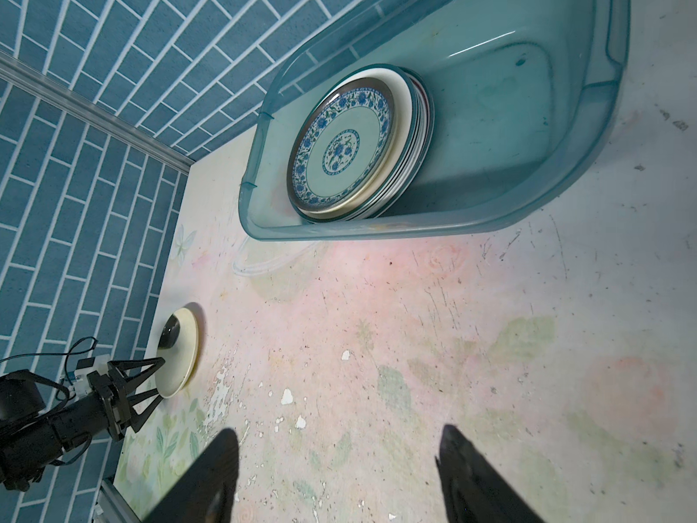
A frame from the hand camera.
Please report the distance between the lens and point <444, 79>. Report lengths in m. Just the number.
0.351
Is point <95, 405> more remote from the camera than point <468, 56>?
yes
Tell me the distance from the viewpoint to point <654, 122>. Report lengths in m. Just the number.
0.230
